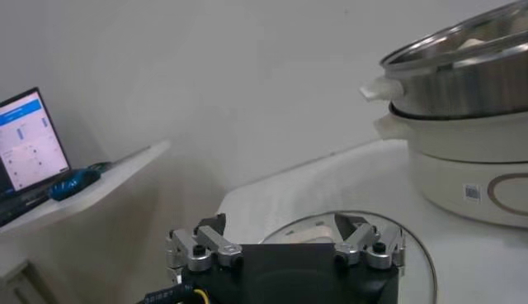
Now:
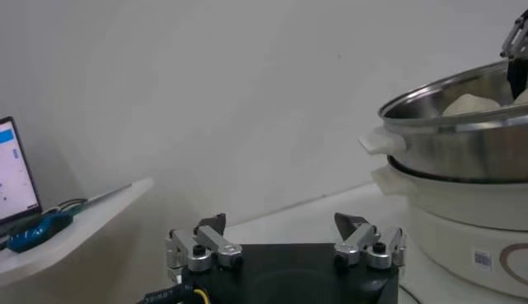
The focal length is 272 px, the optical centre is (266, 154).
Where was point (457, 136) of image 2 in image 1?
[453, 73]
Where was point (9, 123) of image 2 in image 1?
[36, 93]
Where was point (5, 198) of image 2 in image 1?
[40, 163]
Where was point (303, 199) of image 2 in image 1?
[312, 158]
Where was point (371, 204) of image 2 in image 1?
[378, 158]
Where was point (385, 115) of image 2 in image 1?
[387, 64]
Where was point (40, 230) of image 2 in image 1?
[74, 182]
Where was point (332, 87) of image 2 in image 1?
[339, 44]
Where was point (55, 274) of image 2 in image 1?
[89, 232]
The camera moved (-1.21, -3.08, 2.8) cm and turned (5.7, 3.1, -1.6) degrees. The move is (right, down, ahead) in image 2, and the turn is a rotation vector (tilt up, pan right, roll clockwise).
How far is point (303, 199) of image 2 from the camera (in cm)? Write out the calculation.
In image 1: (312, 158)
Lens distortion: small
Without the rotation = (312, 158) rotated by (-5.7, -3.1, 1.6) degrees = (297, 186)
Disparity in y = 186 − 199 = -13 px
Pixels from centre = 186 − 154 = 32 px
Depth = (focal length × move down − pixels from centre × move ahead) ÷ disparity = (272 × (-3.08) − 32 × 2.8) ÷ (-13) = (-837.76 − 89.6) ÷ (-13) = -927.36 ÷ (-13) = 71.3 cm
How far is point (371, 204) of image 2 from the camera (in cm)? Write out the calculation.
In image 1: (378, 158)
Lens distortion: small
Without the rotation = (378, 158) rotated by (-5.7, -3.1, 1.6) degrees = (361, 188)
Disparity in y = 188 − 204 = -16 px
Pixels from centre = 188 − 154 = 34 px
Depth = (focal length × move down − pixels from centre × move ahead) ÷ disparity = (272 × (-3.08) − 34 × 2.8) ÷ (-16) = (-837.76 − 95.2) ÷ (-16) = -932.96 ÷ (-16) = 58.3 cm
